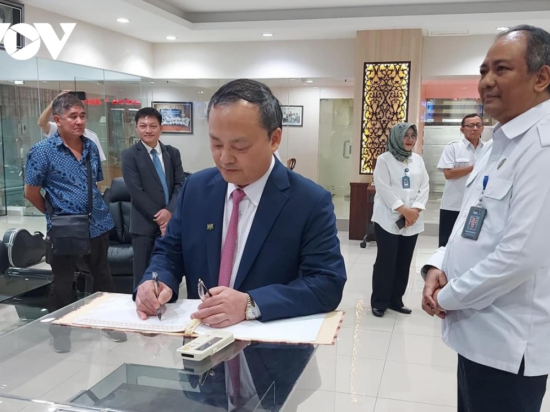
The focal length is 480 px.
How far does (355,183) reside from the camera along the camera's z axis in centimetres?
705

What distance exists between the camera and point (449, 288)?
4.85ft

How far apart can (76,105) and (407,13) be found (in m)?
4.68

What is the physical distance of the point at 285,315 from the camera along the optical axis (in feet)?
4.52

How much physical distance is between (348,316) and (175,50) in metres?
5.84

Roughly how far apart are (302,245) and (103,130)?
613 centimetres

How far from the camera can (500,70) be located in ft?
4.67

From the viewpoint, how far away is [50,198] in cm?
313

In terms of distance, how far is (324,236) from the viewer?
1498 mm

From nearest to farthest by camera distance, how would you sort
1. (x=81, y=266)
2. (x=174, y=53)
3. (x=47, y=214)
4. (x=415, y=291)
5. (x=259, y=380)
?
(x=259, y=380), (x=47, y=214), (x=81, y=266), (x=415, y=291), (x=174, y=53)

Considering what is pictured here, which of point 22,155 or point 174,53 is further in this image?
point 174,53

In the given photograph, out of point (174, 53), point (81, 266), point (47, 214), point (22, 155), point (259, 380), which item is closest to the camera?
point (259, 380)

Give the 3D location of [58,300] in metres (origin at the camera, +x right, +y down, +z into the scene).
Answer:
(-1.47, 0.64, 3.26)

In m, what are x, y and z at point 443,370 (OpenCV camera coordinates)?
(1.09, 1.06, 3.10)

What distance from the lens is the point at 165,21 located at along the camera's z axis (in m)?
6.43

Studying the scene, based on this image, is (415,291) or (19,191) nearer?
(415,291)

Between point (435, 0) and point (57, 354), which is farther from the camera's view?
point (435, 0)

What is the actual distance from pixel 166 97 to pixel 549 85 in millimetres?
7300

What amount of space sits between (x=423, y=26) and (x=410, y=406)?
5318 mm

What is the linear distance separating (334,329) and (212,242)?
1.57ft

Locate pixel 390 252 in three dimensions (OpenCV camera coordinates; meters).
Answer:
(0.94, 0.38, 3.93)

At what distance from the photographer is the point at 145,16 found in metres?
6.13

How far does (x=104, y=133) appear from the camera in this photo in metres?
6.97
